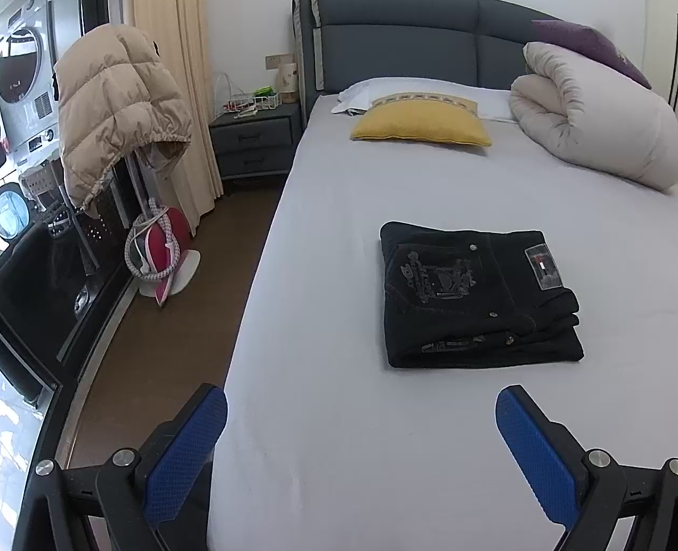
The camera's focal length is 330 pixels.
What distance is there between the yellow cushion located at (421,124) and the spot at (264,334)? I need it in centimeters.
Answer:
Approximately 80.1 centimeters.
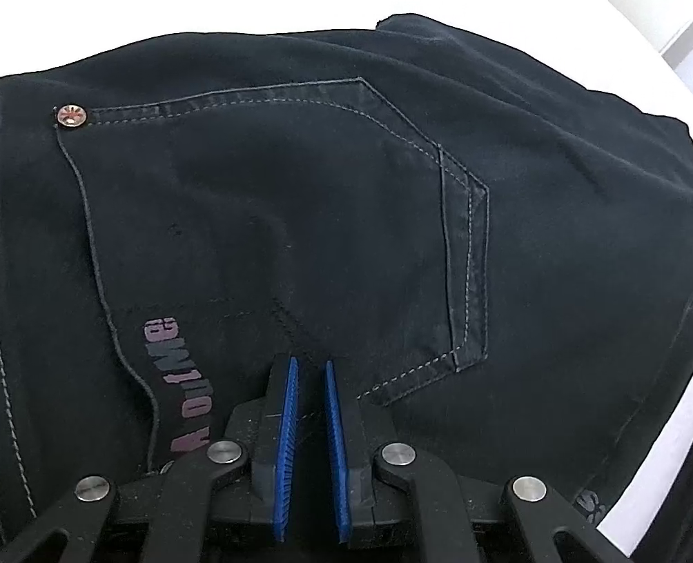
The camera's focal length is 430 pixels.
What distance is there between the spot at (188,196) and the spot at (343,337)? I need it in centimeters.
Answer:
Approximately 6.7 centimeters.
